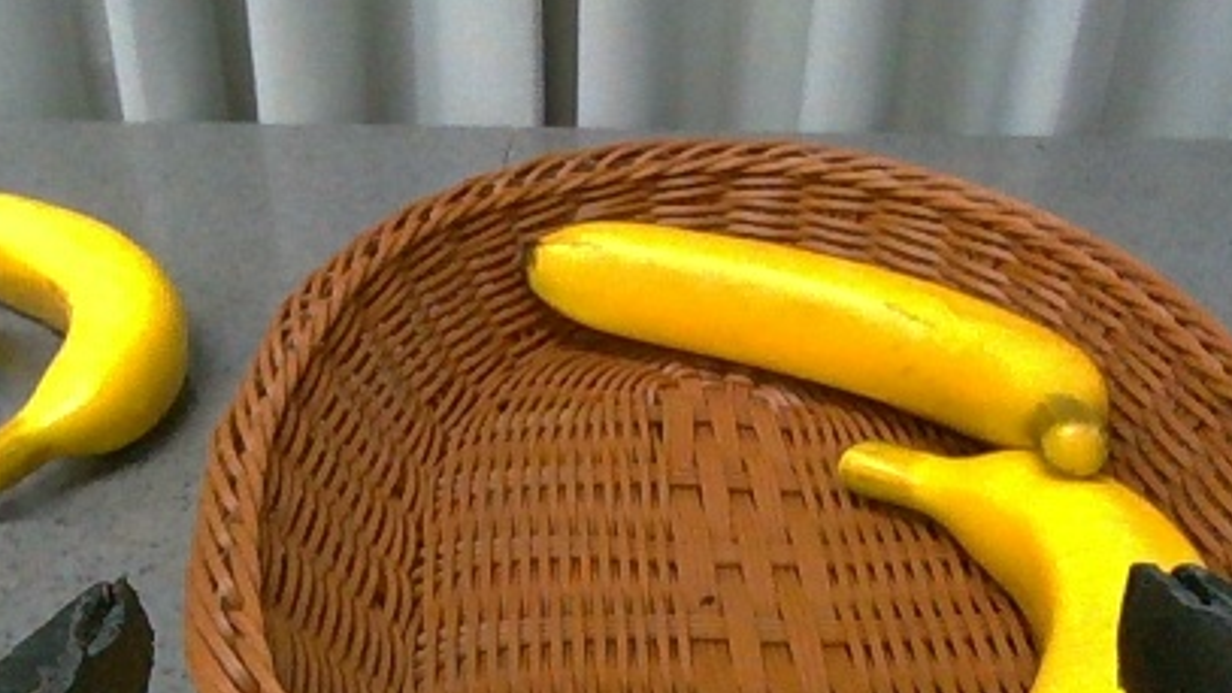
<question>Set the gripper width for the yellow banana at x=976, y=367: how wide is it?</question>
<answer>0.038 m</answer>
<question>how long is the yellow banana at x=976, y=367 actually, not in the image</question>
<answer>0.175 m</answer>
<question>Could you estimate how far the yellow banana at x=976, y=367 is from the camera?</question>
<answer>0.330 m</answer>
